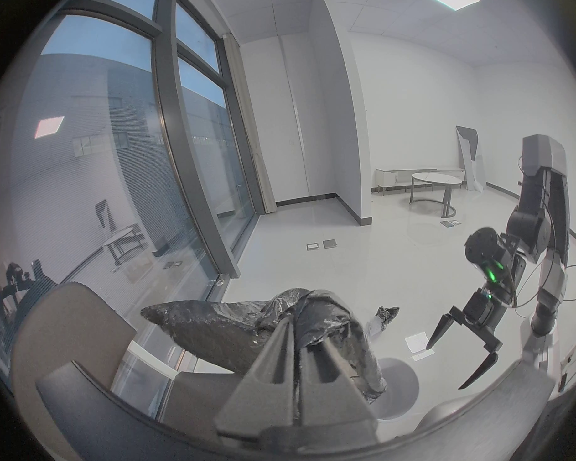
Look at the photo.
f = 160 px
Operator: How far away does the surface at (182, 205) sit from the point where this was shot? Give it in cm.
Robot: 103.5 centimetres
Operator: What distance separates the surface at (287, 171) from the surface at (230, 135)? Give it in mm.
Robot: 1065 millimetres
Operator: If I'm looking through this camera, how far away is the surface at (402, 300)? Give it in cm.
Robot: 81.7 centimetres
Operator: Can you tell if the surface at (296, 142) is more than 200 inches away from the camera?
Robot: no
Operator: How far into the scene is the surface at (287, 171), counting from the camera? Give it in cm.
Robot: 263.2 centimetres
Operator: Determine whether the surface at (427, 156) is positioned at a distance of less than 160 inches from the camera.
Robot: yes
